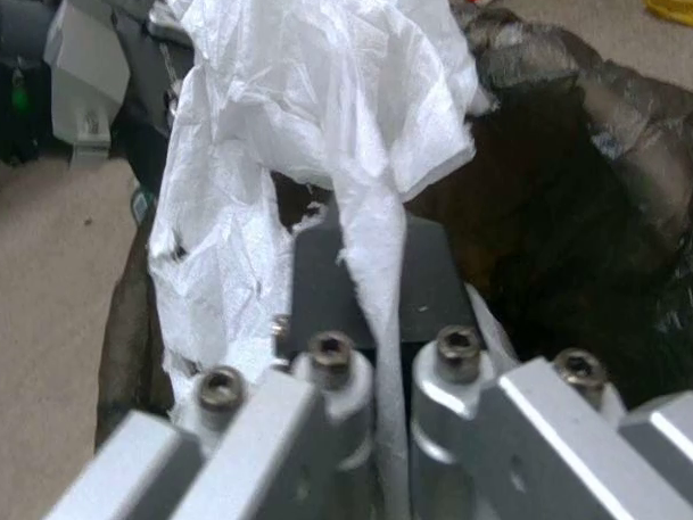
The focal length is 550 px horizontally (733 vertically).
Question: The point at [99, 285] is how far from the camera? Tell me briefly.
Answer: Depth: 28.4 inches.

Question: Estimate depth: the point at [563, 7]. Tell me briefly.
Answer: The camera is 38.3 inches from the point at [563, 7].

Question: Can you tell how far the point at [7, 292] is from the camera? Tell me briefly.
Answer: The camera is 28.4 inches from the point at [7, 292].

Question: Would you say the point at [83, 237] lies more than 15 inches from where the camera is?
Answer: yes

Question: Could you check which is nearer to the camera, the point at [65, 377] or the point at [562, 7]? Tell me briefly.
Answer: Looks like the point at [65, 377].

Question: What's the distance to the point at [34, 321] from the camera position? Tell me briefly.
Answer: Estimated at 27.2 inches.

